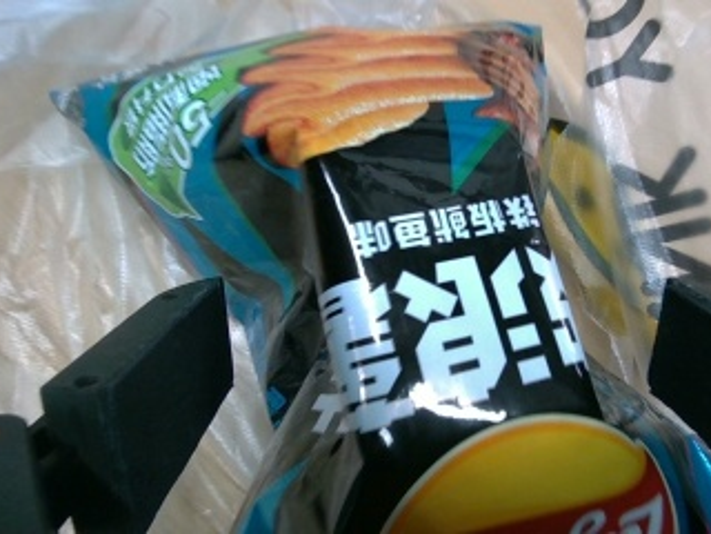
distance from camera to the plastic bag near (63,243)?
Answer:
17.8 cm
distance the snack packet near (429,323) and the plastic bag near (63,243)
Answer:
15.3 cm
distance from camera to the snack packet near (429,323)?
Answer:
7.7 cm
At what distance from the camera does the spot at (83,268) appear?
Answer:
17.8 cm
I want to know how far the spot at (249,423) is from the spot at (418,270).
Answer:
11.8 cm
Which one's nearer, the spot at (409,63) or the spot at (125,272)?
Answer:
the spot at (409,63)
